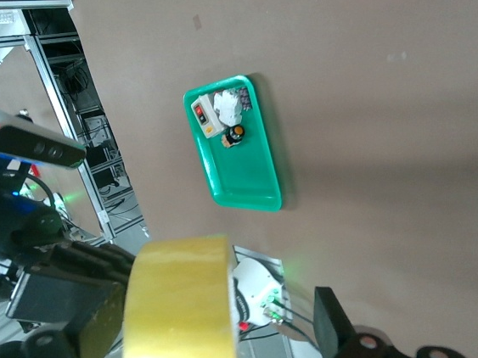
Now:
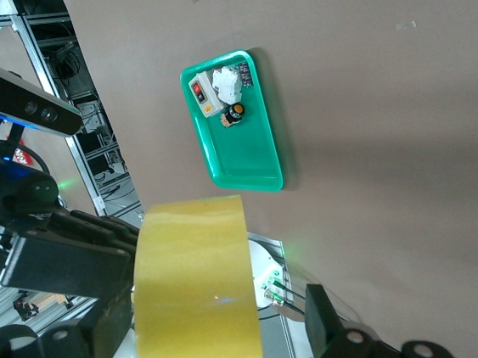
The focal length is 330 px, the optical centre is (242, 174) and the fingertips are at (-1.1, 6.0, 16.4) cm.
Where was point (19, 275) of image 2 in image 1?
[23, 308]
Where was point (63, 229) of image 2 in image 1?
[64, 262]
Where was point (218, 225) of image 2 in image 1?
[203, 265]
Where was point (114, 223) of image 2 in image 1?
[112, 253]
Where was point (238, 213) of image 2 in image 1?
[222, 253]
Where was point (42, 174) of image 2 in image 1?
[47, 208]
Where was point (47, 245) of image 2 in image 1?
[49, 280]
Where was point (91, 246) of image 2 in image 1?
[89, 280]
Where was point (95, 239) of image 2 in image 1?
[93, 271]
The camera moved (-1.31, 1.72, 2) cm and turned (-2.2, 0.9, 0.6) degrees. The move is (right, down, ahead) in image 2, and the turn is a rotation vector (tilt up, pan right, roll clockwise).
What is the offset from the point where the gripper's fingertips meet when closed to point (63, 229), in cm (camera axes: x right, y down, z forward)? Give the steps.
Same point in image 1: (64, 262)
Lens distortion: small
With the camera's turn undone = (64, 262) rotated by (2.2, -0.9, -0.6) degrees = (60, 251)
Disparity in y = 251 - 229 = 22 px
Pixels from centre = 251 - 174 = 77 px
Depth = (focal length * move down - pixels from centre * move ahead) / disparity = (330 * 1.72 - 77 * 2) / 22 = (567.6 - 154) / 22 = 413.6 / 22 = 18.8 cm
Right of the camera = (x - centre x) * depth / focal length = (63 - 242) * 18.8 / 330 = -10.2 cm
Down from the camera = (y - centre y) * depth / focal length = (229 - 174) * 18.8 / 330 = 3.1 cm
Offset = (right, down, depth) - fingertips = (-10.2, 3.1, 18.8) - (-1.1, 6.0, 16.4) = (-9.1, -2.9, 2.4) cm
Between the fingers? no
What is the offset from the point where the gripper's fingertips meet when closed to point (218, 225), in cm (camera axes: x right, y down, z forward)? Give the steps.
Same point in image 1: (203, 265)
Lens distortion: small
With the camera's turn undone = (203, 265) rotated by (2.2, -0.9, -0.6) degrees = (199, 252)
Disparity in y = 252 - 225 = 27 px
Pixels from centre = 252 - 174 = 78 px
Depth = (focal length * move down - pixels from centre * move ahead) / disparity = (330 * 1.72 - 78 * 2) / 27 = (567.6 - 156) / 27 = 411.6 / 27 = 15.2 cm
Right of the camera = (x - centre x) * depth / focal length = (218 - 242) * 15.2 / 330 = -1.1 cm
Down from the camera = (y - centre y) * depth / focal length = (225 - 174) * 15.2 / 330 = 2.3 cm
Offset = (right, down, depth) - fingertips = (-1.1, 2.3, 15.2) - (-1.1, 6.0, 16.4) = (0.0, -3.7, -1.2) cm
Between the fingers? no
